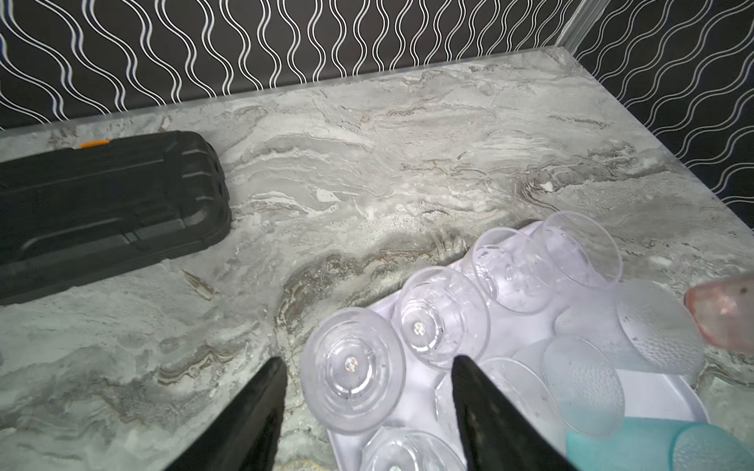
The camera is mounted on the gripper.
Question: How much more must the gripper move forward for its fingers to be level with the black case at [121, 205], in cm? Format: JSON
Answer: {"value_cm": 19.1}

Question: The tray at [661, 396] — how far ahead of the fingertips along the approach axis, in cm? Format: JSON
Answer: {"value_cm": 12.3}

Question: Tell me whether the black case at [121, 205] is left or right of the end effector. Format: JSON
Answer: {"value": "left"}

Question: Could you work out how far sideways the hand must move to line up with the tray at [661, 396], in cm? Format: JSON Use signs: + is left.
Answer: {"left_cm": -33.2}

